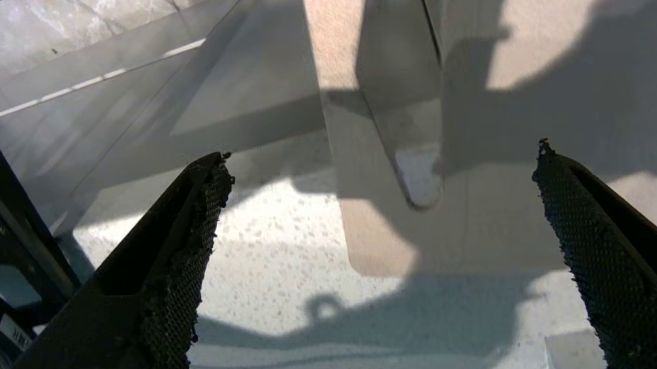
Query: Could you figure out which of the spot at (173, 143) and the spot at (397, 284) is farther away? Return JSON.
Result: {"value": "spot at (173, 143)"}
Query: Depth of the spot at (314, 286) from the viewer in mm? Return JSON.
Result: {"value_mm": 263}
Query: How far does the spot at (415, 347) lie from the point of view of this shot in mm? Return JSON.
Result: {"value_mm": 278}
Query: How much distance separates the camera from the spot at (162, 0) in mm? Return JSON.
Result: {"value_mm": 987}
Query: Can you tell how far the spot at (6, 183) is from the camera in mm? Return JSON.
Result: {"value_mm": 223}
Query: Estimate how far from the lens the spot at (436, 300) is. Measure in mm. Return JSON.
Result: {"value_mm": 250}
